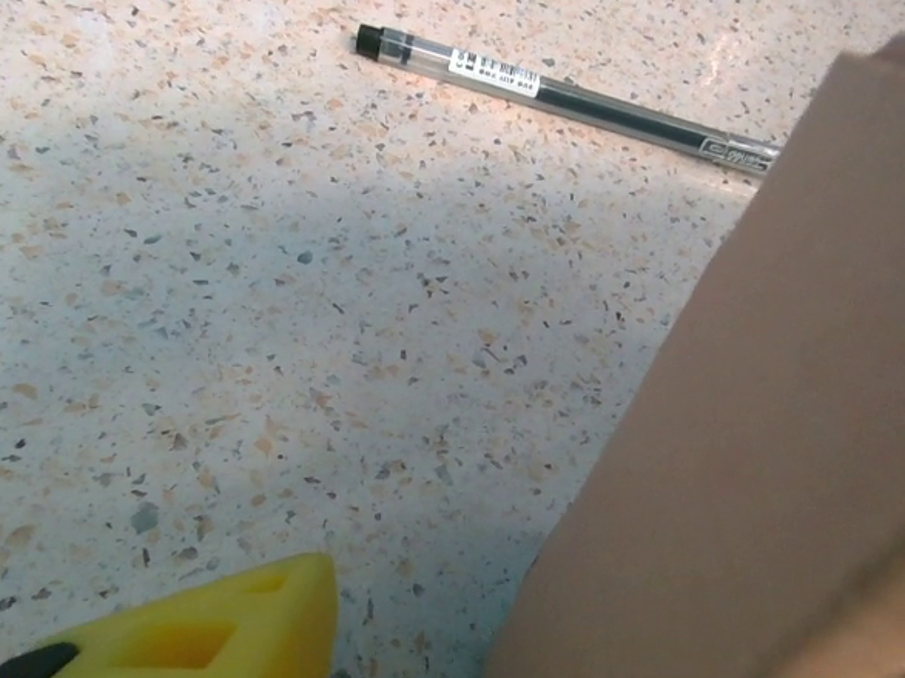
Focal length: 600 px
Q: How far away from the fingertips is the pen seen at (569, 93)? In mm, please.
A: 143 mm
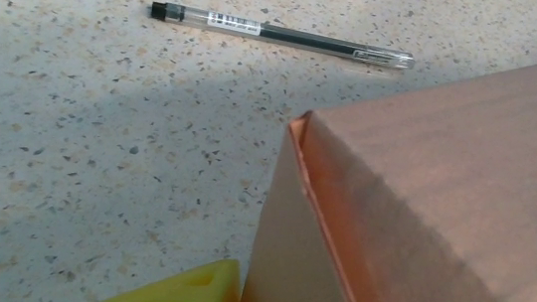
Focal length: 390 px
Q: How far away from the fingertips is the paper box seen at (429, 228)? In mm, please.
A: 49 mm
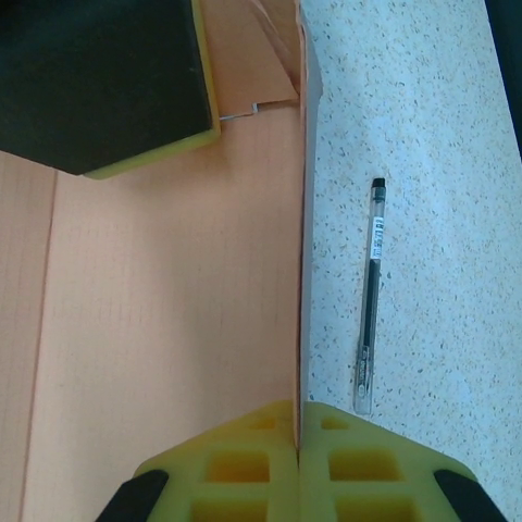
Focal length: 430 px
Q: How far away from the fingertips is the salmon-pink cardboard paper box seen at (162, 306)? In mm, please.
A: 67 mm
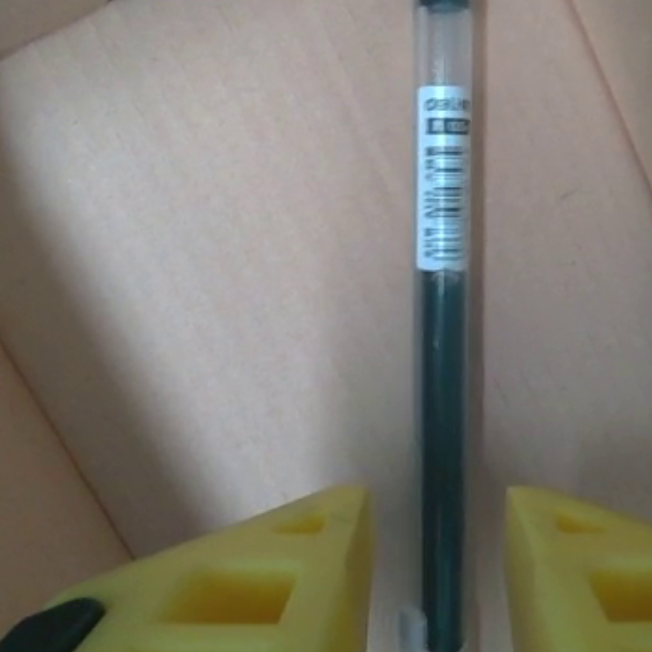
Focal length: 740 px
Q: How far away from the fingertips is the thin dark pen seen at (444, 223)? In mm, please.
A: 40 mm
